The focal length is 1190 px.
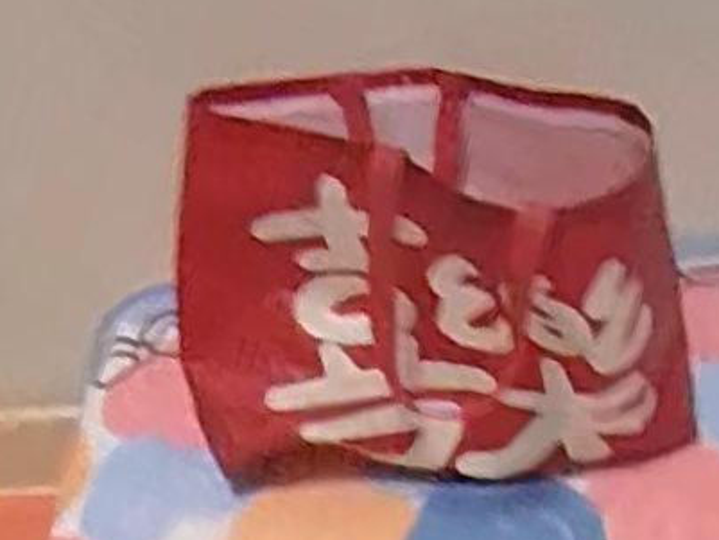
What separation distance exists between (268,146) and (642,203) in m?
0.272

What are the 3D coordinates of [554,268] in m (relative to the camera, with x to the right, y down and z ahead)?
(0.134, -0.001, 0.811)

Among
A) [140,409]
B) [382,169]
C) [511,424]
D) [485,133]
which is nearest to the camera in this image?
[382,169]

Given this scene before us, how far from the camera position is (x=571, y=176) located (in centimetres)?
100.7

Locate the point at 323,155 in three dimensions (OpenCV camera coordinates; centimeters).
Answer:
(-2.5, -8.1, 85.0)

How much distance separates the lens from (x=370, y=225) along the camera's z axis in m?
0.877

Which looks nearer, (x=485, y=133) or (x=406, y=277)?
(x=406, y=277)

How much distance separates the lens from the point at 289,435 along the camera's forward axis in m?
0.952

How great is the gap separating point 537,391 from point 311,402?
0.581 ft

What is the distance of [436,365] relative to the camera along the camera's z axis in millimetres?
930

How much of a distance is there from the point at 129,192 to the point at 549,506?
598 mm

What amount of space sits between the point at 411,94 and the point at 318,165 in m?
0.224

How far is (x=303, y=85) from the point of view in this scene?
3.415 feet

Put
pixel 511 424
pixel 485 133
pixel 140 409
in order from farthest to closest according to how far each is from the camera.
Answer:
pixel 140 409, pixel 485 133, pixel 511 424

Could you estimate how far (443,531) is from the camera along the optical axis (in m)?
0.926

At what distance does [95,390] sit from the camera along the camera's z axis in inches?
44.32

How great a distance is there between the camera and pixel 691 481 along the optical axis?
97.7cm

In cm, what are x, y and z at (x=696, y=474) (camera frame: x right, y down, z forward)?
(28.1, 17.0, 97.4)

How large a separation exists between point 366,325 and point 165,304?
276mm

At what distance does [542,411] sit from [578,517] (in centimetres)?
9.7

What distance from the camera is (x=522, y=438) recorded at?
92.6 cm

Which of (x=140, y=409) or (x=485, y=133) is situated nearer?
(x=485, y=133)

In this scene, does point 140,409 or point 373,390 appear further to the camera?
point 140,409
